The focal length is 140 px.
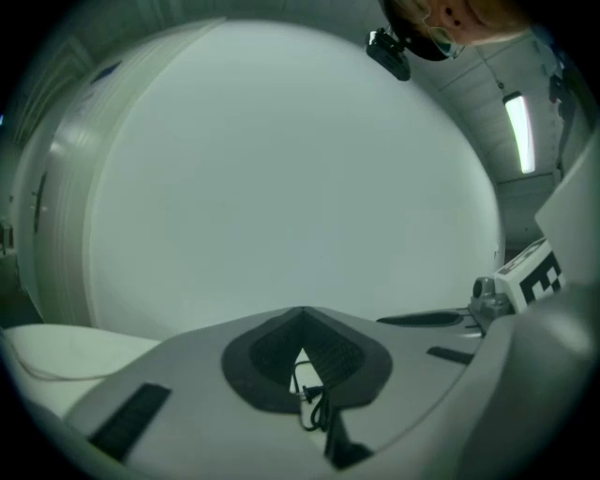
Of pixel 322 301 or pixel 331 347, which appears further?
pixel 322 301

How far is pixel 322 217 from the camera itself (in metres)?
0.281

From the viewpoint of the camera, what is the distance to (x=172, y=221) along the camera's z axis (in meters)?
0.210

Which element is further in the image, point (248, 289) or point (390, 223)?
point (390, 223)

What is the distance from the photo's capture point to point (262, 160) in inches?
9.99

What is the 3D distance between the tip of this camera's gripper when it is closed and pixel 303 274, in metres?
0.160

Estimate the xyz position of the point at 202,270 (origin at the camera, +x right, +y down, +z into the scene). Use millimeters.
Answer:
(-176, 57, 224)

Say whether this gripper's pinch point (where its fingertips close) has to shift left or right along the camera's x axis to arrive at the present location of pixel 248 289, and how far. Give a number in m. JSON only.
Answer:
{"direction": "left", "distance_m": 0.103}

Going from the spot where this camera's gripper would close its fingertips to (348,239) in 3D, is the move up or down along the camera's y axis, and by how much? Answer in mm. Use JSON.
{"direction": "up", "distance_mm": 52}

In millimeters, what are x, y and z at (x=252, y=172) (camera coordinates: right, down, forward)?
(-91, -126, 249)

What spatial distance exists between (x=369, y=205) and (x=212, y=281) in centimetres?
37.2

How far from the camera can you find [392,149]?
0.353 m

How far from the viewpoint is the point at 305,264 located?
0.887 ft

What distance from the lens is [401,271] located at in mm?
338

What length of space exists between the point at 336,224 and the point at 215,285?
0.264 meters

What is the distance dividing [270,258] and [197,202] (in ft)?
0.567

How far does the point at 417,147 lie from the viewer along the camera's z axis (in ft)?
1.317

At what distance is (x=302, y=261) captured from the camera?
26.9 cm

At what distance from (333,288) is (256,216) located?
211mm

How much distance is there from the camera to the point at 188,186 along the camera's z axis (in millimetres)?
218

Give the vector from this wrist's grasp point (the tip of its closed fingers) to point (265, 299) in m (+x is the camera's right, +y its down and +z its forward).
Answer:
(-0.073, 0.061, 0.141)

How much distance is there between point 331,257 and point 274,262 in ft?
0.378

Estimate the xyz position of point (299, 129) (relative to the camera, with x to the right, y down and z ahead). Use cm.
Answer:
(-0.2, -24.8, 27.4)

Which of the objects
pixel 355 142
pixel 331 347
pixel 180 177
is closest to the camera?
pixel 331 347

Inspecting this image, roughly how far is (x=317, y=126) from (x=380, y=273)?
0.390 m

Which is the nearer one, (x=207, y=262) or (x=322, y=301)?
(x=207, y=262)

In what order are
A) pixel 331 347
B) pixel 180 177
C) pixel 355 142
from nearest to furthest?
pixel 331 347 < pixel 180 177 < pixel 355 142
